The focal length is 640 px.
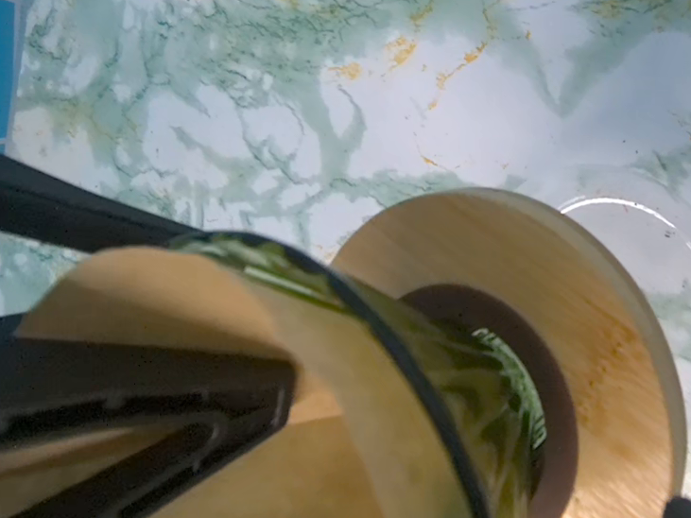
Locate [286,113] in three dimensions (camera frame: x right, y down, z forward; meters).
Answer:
(-0.027, -0.072, 0.352)

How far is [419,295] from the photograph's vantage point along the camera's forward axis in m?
0.154

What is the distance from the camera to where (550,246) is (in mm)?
129

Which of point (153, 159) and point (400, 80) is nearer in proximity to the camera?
point (400, 80)

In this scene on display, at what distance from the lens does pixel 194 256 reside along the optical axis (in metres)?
0.098

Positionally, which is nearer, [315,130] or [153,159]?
[315,130]

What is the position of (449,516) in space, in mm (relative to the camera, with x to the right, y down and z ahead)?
(13, 28, 77)

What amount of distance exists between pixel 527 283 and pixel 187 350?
2.55 inches

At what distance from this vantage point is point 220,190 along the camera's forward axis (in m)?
0.396

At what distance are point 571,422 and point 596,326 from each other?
2.1cm

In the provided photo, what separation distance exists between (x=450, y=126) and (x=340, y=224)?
0.269 ft

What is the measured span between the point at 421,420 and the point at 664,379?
0.066 m

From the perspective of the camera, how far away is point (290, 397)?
14.2cm

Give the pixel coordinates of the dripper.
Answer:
(477, 397)

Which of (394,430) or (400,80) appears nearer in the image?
(394,430)

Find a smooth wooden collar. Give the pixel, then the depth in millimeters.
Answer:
(614, 328), 121 millimeters

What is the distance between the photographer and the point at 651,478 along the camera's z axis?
0.398 ft

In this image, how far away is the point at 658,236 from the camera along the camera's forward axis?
0.225 meters

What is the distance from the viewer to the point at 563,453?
0.439 feet

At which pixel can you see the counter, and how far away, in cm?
[574, 14], 23.3 cm
